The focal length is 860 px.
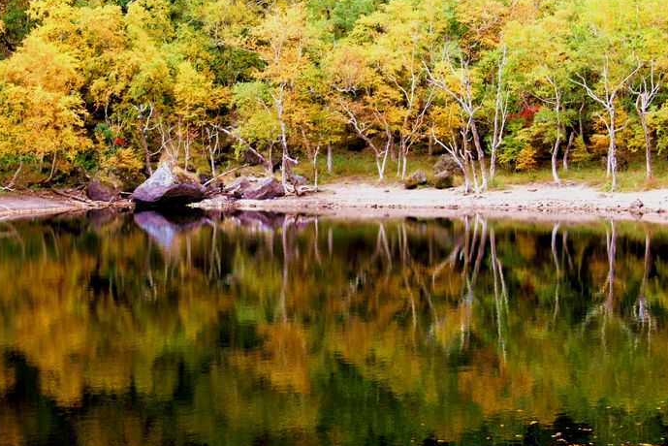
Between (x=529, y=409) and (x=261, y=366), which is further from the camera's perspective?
(x=261, y=366)

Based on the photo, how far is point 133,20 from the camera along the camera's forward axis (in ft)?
208

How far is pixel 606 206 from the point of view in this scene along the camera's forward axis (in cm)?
4833

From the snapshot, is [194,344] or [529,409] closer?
[529,409]

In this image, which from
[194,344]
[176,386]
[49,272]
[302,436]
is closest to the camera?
[302,436]

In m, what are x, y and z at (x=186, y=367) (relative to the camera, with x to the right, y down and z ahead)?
(-2.91, 2.86, 16.98)

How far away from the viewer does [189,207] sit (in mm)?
59721

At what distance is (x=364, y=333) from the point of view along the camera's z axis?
20.0m

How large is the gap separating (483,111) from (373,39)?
34.8 ft

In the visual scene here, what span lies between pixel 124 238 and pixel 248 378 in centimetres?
2546

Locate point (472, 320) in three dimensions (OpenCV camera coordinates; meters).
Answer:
(3.45, 2.43, 21.44)

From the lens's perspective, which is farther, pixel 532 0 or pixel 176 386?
pixel 532 0

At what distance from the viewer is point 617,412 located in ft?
45.4

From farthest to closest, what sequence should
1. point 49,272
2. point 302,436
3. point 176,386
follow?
point 49,272
point 176,386
point 302,436

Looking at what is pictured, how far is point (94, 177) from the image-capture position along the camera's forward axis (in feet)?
201

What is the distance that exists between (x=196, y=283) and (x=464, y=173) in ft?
105

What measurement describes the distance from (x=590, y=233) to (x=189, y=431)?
28.5 meters

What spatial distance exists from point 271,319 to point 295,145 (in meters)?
45.2

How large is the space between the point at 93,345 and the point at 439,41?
45.0 m

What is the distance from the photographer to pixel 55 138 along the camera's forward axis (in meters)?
55.9

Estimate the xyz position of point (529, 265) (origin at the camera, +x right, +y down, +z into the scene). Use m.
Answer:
(6.76, 1.46, 29.75)

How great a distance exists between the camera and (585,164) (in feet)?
188

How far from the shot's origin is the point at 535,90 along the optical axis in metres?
55.9
